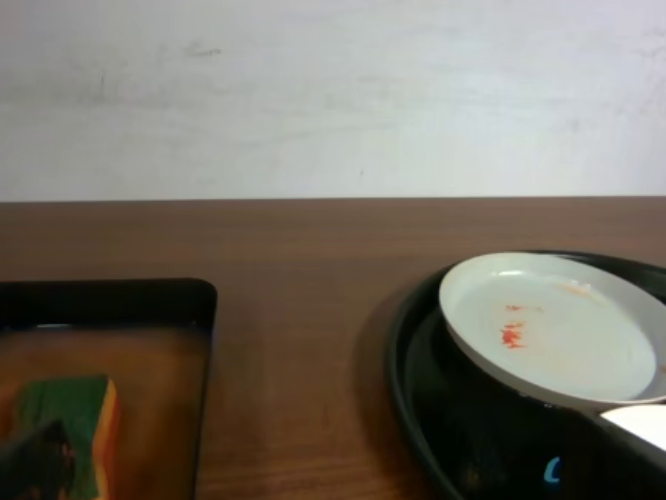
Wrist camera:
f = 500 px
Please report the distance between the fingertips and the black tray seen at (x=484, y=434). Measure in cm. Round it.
about 25 centimetres
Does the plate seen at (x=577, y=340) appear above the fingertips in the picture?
yes
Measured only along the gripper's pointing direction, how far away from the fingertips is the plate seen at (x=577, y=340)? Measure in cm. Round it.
about 26 centimetres
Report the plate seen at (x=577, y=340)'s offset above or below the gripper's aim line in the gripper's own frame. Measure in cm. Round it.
15 centimetres down
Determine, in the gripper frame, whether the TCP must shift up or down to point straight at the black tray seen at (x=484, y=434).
down
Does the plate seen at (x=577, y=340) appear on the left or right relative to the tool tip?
right
